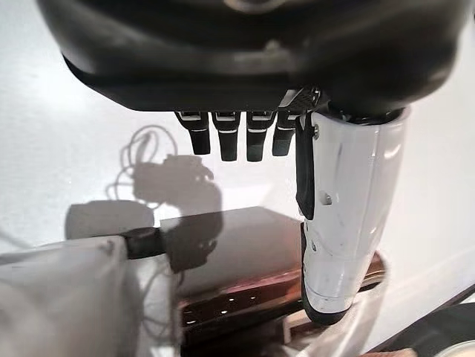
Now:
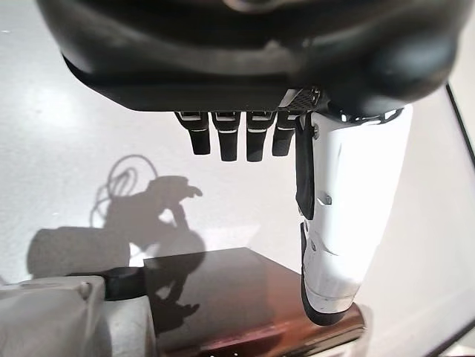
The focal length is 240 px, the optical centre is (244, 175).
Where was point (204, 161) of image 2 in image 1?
hidden
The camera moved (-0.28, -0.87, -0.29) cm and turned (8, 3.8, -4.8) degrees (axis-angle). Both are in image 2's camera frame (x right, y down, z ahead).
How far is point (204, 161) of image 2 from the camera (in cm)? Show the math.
Match in image 1: hidden, so can't triangulate
Depth by eye ≈ 56.9 cm
